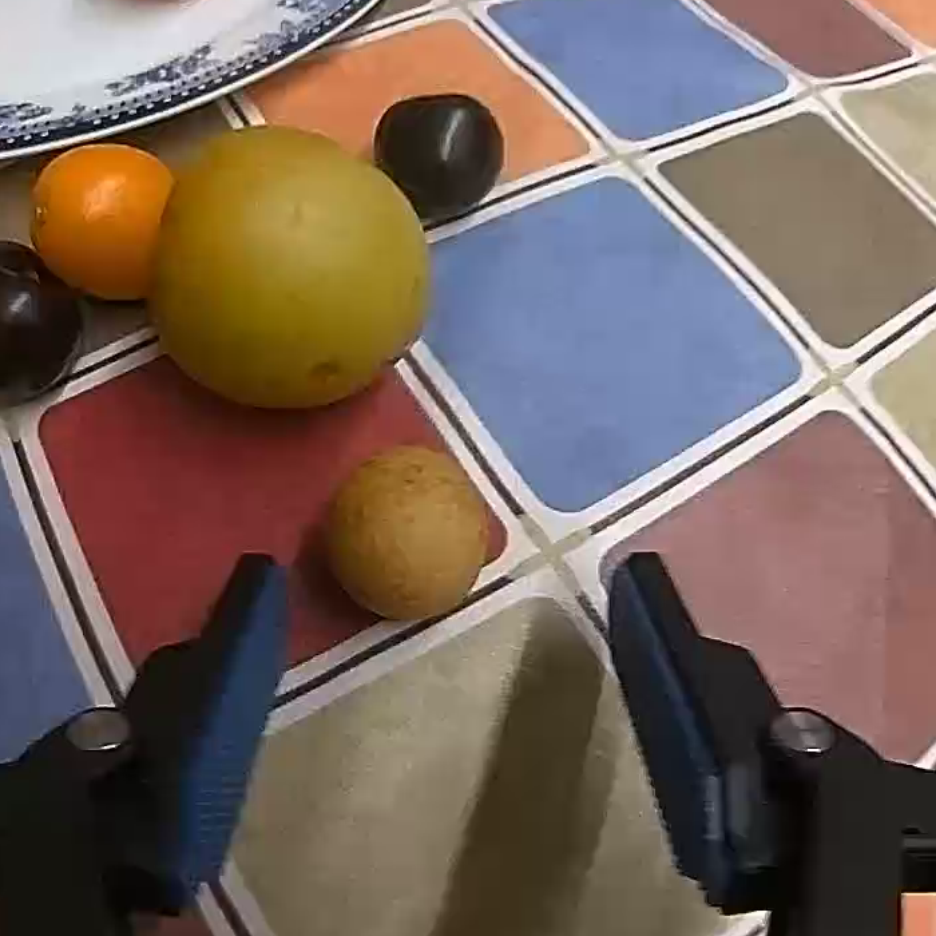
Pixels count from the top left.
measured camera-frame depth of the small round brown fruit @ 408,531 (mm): 117
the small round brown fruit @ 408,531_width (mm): 26
